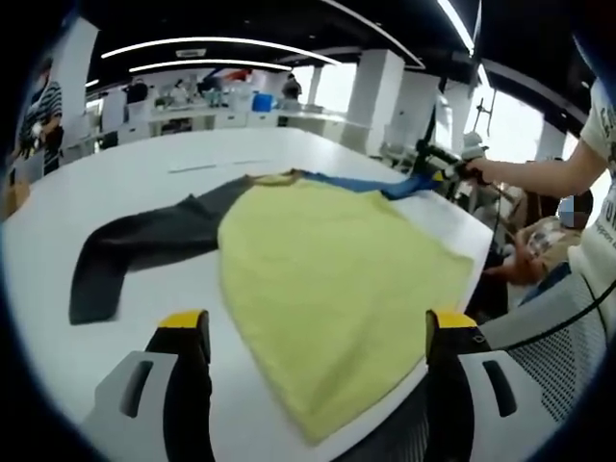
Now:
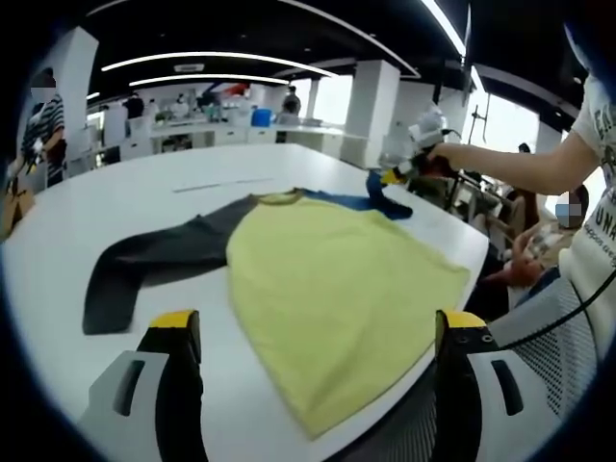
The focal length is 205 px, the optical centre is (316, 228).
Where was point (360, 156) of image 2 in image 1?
[361, 144]
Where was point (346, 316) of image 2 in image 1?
[346, 306]
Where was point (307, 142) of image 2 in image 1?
[308, 127]
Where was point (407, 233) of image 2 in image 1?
[409, 219]
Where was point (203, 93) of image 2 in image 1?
[204, 79]
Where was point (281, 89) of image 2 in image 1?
[283, 75]
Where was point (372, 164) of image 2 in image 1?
[373, 152]
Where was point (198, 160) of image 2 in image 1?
[196, 142]
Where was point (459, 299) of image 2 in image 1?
[464, 292]
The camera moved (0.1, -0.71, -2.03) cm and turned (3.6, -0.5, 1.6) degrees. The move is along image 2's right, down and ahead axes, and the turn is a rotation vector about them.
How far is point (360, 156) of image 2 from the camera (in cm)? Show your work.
In image 1: (361, 144)
Lens distortion: too large to triangulate
Depth by eye: about 369.7 cm
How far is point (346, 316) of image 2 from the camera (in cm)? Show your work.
In image 1: (346, 306)
Lens distortion: too large to triangulate
Depth by eye: about 21.6 cm
